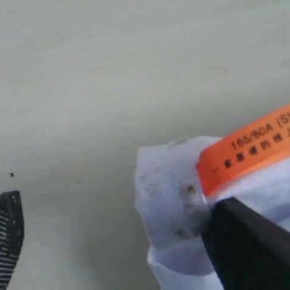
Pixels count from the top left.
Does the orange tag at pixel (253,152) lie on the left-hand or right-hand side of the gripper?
right
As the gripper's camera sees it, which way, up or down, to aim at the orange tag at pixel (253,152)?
up
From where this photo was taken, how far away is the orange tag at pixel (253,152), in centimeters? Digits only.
8.9
